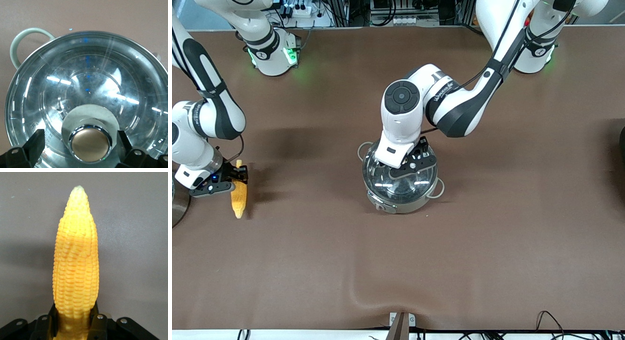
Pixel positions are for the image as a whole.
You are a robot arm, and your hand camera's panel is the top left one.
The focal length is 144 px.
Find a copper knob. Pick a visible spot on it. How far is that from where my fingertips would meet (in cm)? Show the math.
Where the fingertips would meet: at (80, 139), depth: about 16.4 cm
Copper knob: at (90, 143), depth: about 13.9 cm
Forward = object depth - fingertip depth = 13.9 - 16.4 = -2.5 cm
Right of the fingertips: about 1.1 cm
Down from the fingertips: about -0.6 cm
Total distance = sqrt(forward^2 + right^2 + down^2) = sqrt((-2.5)^2 + 1.1^2 + (-0.6)^2) = 2.8 cm
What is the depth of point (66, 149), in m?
0.253
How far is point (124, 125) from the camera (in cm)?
30.0
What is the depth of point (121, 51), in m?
0.193
